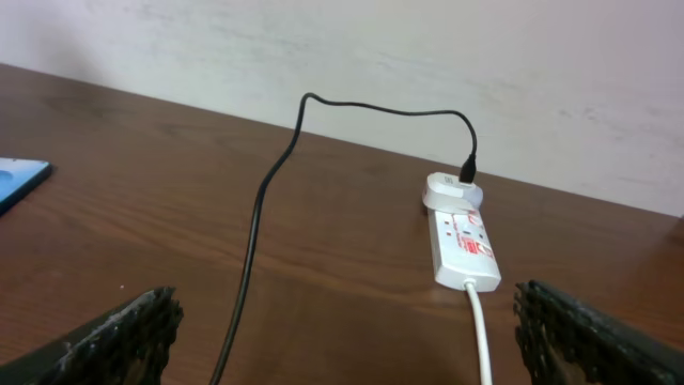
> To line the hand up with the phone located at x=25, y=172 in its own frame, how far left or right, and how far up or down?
It's 33.9 cm left and 6.4 cm down.
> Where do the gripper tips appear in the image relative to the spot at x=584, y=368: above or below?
In the image, the gripper tips are above the spot at x=584, y=368.
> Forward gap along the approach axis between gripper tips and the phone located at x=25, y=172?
26.9 cm or so.
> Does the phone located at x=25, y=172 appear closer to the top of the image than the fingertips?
Yes.
